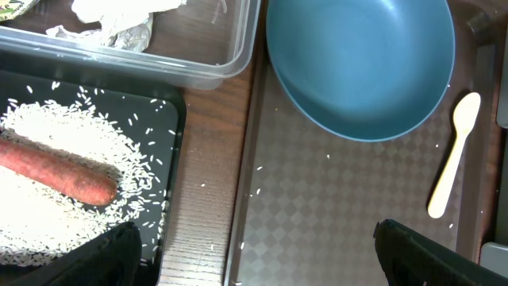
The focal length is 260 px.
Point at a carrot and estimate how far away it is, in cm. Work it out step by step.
Pixel: (75, 179)
Endpoints: (50, 186), (61, 158)
Size in the image = sqrt((61 - 50)^2 + (186 - 158)^2) = 30 px
Real size ≈ 2.4 cm
Depth = focal length * real size / size in the image = 260 * 2.4 / 30 = 20.8 cm
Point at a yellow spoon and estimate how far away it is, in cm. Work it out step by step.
Pixel: (468, 106)
Endpoints: (431, 216), (472, 93)
Size in the image = sqrt((472 - 431)^2 + (216 - 93)^2) = 130 px
Real size ≈ 16.1 cm
Depth = focal length * real size / size in the image = 260 * 16.1 / 130 = 32.2 cm
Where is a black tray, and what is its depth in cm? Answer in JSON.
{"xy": [32, 71], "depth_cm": 22.6}
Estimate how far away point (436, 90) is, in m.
0.26
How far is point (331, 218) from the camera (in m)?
0.29
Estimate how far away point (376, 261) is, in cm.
29.8
